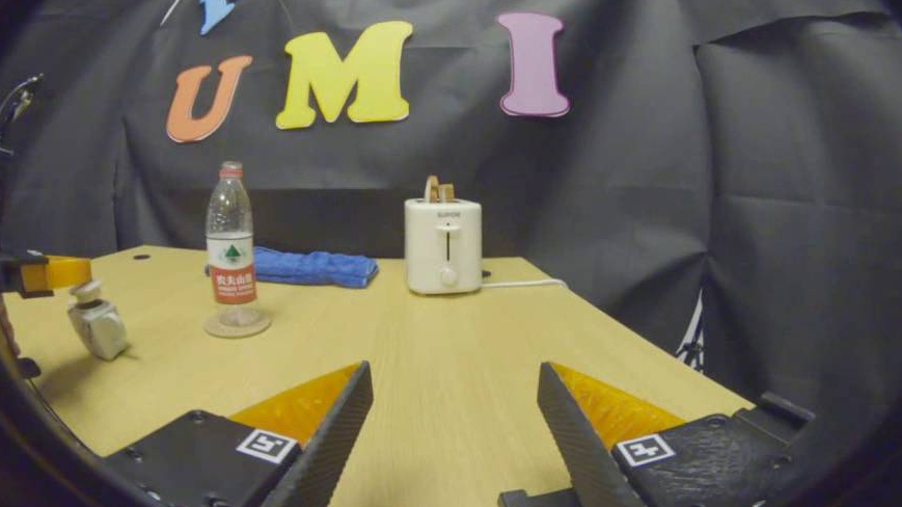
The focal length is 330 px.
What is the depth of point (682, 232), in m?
0.650
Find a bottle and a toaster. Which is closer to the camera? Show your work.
Bottle: pixel (230, 256), depth ≈ 32.8 cm
Toaster: pixel (443, 245), depth ≈ 52.2 cm
Compare the depths: 32.8 < 52.2
Answer: bottle
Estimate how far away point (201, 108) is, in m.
0.716
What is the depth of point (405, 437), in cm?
19.3
